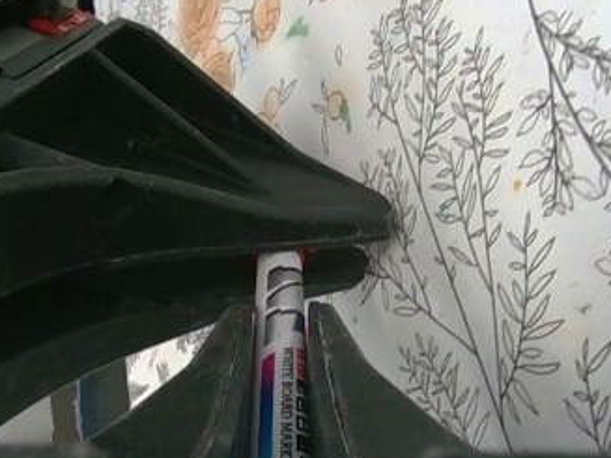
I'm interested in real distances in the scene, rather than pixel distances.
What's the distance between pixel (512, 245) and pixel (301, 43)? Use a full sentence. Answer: The estimated distance from pixel (301, 43) to pixel (512, 245) is 10.6 cm.
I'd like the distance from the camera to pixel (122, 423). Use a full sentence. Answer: Pixel (122, 423) is at a depth of 8.8 cm.
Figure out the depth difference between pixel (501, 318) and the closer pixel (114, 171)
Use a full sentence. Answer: The additional distance from the camera to pixel (501, 318), beyond pixel (114, 171), is 3.1 cm.
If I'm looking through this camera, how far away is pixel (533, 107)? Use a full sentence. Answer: The distance between the camera and pixel (533, 107) comes out to 15.2 cm.
